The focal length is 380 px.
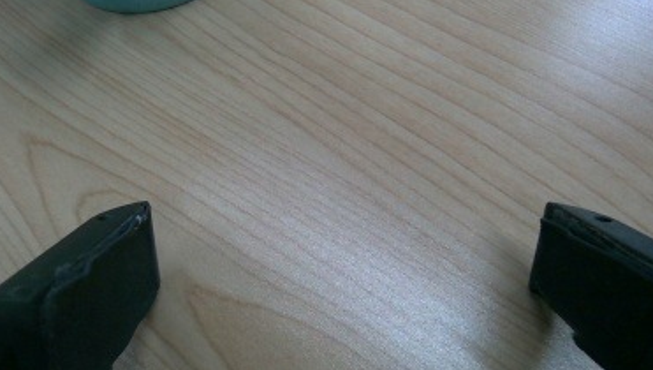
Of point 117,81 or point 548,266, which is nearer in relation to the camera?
point 548,266

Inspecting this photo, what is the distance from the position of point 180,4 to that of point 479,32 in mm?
110

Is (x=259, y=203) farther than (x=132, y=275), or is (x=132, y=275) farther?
(x=259, y=203)

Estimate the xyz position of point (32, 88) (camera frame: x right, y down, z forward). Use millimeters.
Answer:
(-97, -32, 121)

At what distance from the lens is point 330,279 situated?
0.097m

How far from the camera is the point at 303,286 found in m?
0.096

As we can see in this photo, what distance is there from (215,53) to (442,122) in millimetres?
79

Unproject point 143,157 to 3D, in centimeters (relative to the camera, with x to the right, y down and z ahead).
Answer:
(-5.4, -0.8, 11.1)

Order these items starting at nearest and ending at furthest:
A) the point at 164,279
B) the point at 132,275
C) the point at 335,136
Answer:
the point at 132,275, the point at 164,279, the point at 335,136

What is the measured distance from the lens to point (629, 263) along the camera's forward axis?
0.063 meters

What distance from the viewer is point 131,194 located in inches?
4.14

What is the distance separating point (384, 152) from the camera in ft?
0.377

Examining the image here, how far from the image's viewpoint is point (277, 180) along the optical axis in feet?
0.358

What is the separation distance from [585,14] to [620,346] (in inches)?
5.09

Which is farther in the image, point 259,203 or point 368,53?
point 368,53

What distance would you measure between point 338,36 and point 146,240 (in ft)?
0.319

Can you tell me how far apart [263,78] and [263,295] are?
0.071 m

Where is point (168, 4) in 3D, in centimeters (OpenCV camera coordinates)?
(-5.8, -6.6, 13.9)

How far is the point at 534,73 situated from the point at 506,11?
30 mm

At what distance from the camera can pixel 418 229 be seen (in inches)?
4.09

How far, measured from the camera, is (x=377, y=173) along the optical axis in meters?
0.111

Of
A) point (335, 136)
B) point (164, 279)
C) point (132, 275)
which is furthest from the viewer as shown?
point (335, 136)

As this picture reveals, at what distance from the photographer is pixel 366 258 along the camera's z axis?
100 mm
